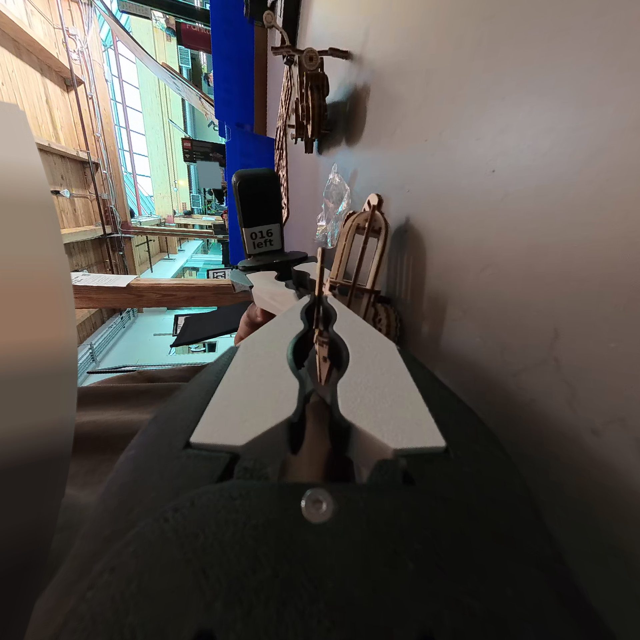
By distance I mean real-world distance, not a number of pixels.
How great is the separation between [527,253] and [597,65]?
0.166 feet

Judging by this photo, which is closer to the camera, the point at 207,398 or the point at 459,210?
the point at 207,398

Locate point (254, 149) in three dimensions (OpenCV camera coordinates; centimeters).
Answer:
(-13.7, -35.8, 56.2)

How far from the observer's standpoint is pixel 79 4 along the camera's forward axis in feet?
13.572

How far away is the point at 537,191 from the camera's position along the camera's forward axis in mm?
89

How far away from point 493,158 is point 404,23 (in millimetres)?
119

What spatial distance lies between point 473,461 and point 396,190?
0.153m

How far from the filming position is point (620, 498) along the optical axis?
2.81 inches

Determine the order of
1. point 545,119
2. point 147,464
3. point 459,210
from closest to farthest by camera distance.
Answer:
point 147,464 < point 545,119 < point 459,210

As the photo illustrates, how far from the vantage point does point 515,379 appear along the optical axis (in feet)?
0.321

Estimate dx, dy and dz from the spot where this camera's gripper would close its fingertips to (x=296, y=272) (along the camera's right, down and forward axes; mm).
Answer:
(-21, -28, 84)

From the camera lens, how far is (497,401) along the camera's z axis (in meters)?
0.105

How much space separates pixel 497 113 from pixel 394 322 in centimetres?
10.0

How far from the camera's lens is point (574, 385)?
0.265ft

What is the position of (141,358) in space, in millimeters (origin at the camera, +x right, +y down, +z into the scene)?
(-2917, 636, 4396)

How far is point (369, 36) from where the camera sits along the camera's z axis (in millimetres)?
189

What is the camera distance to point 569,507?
83mm

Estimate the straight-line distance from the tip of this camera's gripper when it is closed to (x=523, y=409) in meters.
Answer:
0.103

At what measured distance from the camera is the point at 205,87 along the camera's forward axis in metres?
4.470

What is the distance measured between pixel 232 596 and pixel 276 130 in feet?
2.314

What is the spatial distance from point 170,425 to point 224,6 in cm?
98.2

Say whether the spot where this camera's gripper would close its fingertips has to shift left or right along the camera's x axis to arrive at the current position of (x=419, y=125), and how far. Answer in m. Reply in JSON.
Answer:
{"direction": "right", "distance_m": 0.053}

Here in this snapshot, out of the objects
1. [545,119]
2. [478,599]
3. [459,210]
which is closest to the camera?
[478,599]

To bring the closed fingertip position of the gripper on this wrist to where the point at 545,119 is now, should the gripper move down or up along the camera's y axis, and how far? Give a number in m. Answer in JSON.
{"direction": "up", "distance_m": 0.050}

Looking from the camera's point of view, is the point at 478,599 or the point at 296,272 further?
the point at 296,272

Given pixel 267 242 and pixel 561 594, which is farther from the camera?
pixel 267 242

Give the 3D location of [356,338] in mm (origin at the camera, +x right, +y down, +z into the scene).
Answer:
(14, 7, 99)
